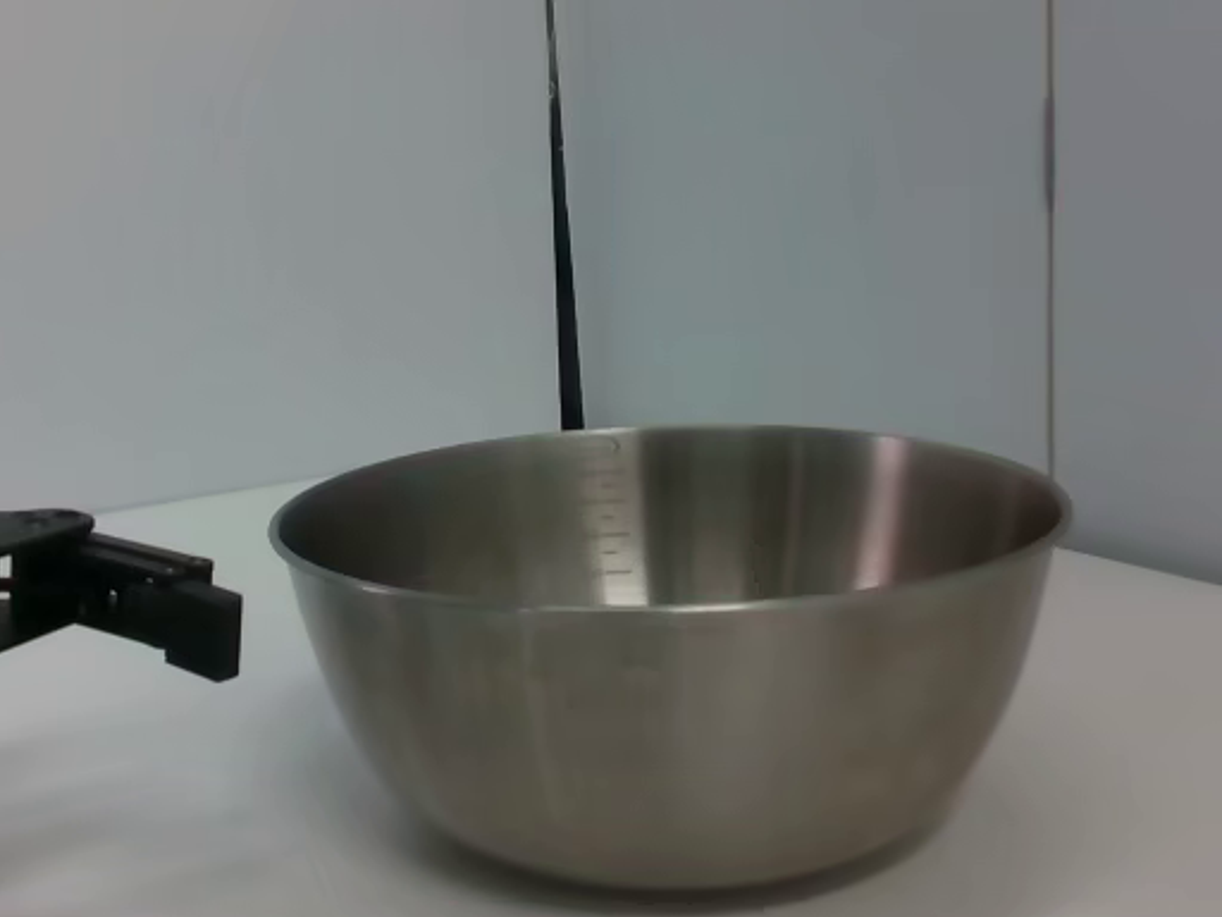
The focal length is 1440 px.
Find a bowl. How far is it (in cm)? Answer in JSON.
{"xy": [662, 655], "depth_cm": 31.9}
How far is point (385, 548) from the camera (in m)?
0.483
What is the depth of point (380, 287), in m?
0.953
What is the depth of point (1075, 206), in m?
0.636
